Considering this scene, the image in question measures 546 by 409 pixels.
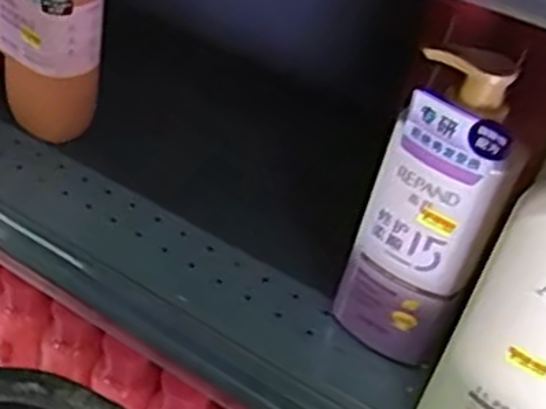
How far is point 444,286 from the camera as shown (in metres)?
0.56

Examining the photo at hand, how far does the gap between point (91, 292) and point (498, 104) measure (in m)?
0.32

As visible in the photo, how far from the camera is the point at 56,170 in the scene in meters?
0.70

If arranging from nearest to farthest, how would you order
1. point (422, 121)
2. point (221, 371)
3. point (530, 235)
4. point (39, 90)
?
1. point (530, 235)
2. point (422, 121)
3. point (221, 371)
4. point (39, 90)

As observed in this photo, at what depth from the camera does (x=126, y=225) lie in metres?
0.67

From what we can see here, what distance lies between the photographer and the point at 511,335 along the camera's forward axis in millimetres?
485

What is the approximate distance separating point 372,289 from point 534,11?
0.26m

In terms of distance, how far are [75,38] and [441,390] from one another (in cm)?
36.8

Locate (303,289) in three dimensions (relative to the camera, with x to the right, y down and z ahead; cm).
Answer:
(2.1, 6.3, 65.4)

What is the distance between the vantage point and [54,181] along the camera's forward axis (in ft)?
2.27

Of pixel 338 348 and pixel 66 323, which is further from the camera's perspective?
pixel 66 323

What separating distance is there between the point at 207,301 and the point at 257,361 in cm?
6.0

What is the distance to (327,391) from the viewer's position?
1.937ft

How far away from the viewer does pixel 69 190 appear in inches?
26.94

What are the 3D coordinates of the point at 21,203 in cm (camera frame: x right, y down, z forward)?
(-20.3, -0.1, 67.3)

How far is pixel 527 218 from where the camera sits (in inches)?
17.99

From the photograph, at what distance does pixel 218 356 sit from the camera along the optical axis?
604 millimetres

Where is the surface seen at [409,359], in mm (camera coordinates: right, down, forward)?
(89, 104, 606)

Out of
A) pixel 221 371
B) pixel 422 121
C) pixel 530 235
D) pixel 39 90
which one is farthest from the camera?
pixel 39 90

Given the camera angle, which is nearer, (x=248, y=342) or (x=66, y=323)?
(x=248, y=342)

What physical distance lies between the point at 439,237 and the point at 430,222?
0.036ft

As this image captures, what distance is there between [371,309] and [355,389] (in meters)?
0.05

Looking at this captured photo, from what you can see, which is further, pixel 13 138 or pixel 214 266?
pixel 13 138
